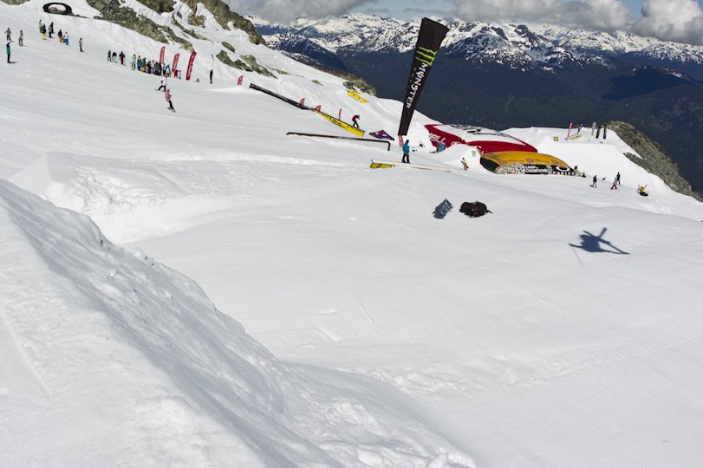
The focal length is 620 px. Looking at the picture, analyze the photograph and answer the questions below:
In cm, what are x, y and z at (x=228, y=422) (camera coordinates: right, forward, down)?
(-85, 429, 126)

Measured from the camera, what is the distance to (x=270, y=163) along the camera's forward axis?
66.0 ft

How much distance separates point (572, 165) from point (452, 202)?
3429 centimetres

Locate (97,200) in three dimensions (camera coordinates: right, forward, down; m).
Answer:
(-5.82, 13.70, -0.77)

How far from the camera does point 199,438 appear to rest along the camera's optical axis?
152 inches

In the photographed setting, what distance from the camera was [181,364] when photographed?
5.13 m

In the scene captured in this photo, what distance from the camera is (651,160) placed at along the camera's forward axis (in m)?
58.3

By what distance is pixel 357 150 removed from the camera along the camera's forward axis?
83.4ft

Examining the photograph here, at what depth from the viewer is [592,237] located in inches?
647

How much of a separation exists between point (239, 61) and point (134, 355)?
209 feet

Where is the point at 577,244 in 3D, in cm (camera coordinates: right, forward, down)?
(544, 1587, 19)

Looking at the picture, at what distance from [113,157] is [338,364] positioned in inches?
486

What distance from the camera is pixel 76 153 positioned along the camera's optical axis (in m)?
17.2

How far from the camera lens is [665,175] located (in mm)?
58982

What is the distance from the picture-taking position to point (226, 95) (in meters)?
36.1
